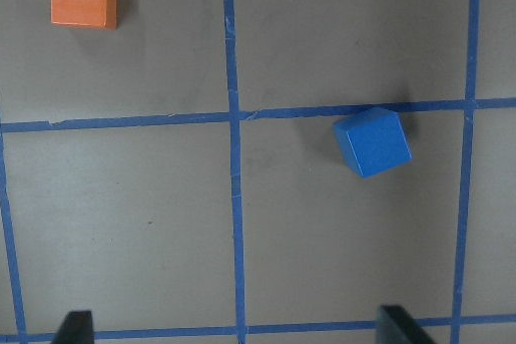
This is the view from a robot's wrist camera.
Question: how far from the blue block are the gripper tips right now
Measure in centimetres.
Answer: 30.8 cm

